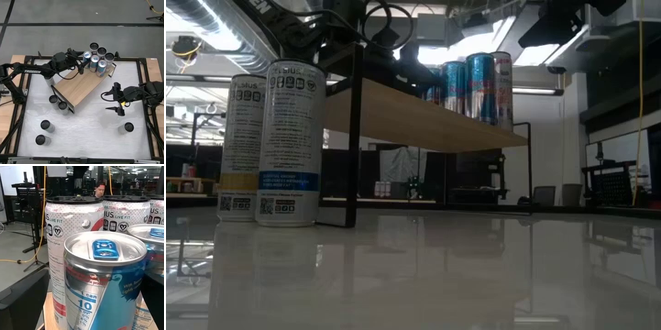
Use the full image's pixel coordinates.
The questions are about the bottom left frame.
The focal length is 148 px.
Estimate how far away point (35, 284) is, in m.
0.081
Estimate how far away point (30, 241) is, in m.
3.153
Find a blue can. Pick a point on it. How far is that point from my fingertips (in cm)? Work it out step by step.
Where the fingertips would meet: pixel (93, 275), depth ≈ 11.0 cm
Blue can: pixel (104, 285), depth ≈ 7.9 cm
Forward = object depth - fingertip depth = 7.9 - 11.0 = -3.1 cm
Right of the fingertips ≈ 0.3 cm
Down from the fingertips ≈ 0.0 cm
Total distance = √(forward² + right² + down²) = √((-3.1)² + 0.3² + 0.0²) = 3.1 cm
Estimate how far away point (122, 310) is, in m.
0.087
